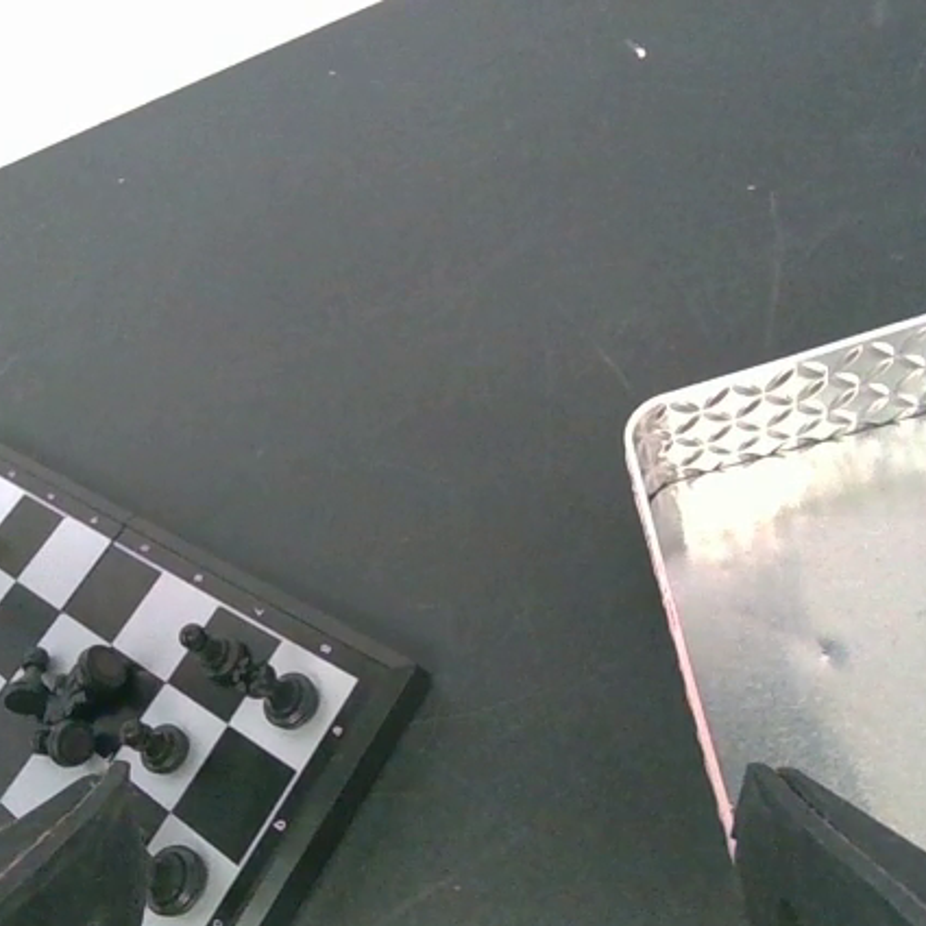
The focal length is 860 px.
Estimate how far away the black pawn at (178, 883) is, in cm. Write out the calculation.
Actual size ≈ 1.9 cm
Edge pixels: (175, 914), (182, 845)
Size in pixels = √((182 - 175)² + (914 - 845)²) = 69 px
Distance from the camera = focal length · actual size / size in pixels = 860 · 1.9 / 69 = 23.7 cm
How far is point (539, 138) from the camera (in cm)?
38.6
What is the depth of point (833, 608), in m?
0.237
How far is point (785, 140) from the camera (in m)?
0.333
